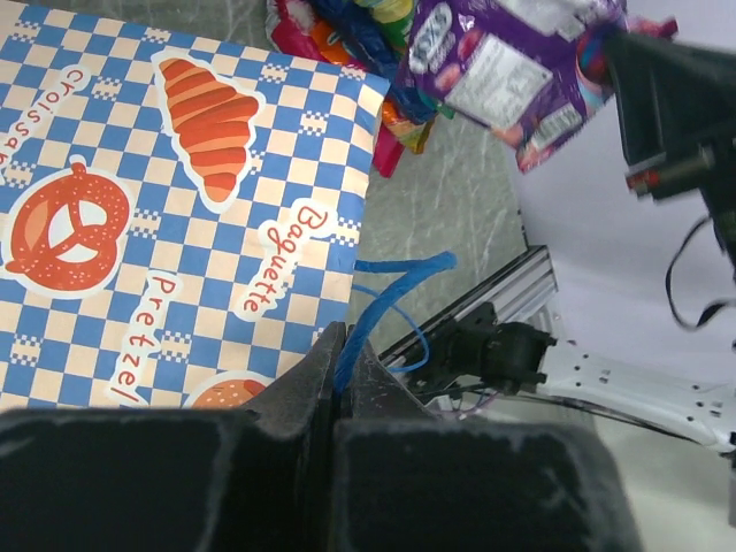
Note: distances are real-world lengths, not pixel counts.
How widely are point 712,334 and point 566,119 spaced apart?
57.3 cm

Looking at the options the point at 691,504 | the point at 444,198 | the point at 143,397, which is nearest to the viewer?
the point at 143,397

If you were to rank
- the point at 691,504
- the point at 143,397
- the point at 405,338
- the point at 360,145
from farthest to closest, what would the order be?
the point at 691,504, the point at 405,338, the point at 360,145, the point at 143,397

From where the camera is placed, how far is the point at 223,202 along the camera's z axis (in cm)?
18.2

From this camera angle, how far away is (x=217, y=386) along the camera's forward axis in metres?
0.168

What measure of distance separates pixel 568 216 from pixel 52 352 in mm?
757

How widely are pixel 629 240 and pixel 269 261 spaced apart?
69.0 centimetres

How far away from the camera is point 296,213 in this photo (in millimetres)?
182

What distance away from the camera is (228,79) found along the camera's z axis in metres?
0.191

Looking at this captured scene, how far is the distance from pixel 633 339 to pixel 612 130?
0.357 metres

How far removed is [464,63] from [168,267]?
8.50 inches

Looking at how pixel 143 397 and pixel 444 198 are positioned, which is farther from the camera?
pixel 444 198

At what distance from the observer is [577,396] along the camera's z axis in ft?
1.665

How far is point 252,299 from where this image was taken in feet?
0.580

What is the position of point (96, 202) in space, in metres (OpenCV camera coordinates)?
(-0.110, -0.031, 0.181)

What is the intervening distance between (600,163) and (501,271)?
0.219 m

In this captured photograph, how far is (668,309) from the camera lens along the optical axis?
2.308 ft

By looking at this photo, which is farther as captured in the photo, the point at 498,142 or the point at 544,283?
the point at 544,283

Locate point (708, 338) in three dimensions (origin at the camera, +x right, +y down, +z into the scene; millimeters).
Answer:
(522, 91, 679)

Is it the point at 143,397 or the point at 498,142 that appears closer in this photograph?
the point at 143,397

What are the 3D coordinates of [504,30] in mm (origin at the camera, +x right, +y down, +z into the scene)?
(82, -149, 267)

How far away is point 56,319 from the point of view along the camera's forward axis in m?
0.171

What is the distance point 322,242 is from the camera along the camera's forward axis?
181 mm
